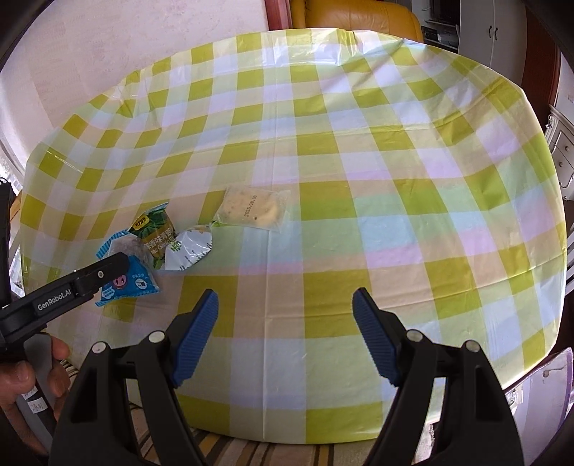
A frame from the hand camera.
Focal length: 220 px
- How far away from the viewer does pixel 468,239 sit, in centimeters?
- About 17.6 centimeters.
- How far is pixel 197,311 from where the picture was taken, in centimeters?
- About 9.0 centimeters.
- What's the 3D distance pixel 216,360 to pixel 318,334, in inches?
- About 3.2 inches.
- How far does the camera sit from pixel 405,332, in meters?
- About 0.073 meters.
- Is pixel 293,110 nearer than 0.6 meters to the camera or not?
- Yes.
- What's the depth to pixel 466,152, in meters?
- About 0.217 meters.
